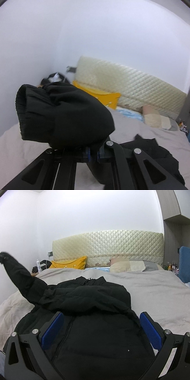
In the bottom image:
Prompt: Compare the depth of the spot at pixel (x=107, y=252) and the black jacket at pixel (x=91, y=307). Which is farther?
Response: spot at pixel (x=107, y=252)

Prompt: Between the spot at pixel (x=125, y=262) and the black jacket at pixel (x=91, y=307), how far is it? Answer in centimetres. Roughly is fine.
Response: 78

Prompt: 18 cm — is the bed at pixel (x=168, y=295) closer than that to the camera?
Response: No.

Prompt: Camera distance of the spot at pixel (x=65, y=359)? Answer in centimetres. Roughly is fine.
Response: 17

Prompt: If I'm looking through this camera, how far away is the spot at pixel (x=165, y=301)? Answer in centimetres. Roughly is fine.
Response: 38

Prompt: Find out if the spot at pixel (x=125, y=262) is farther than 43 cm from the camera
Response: Yes.

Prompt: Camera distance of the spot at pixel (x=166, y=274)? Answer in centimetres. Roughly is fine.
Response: 66

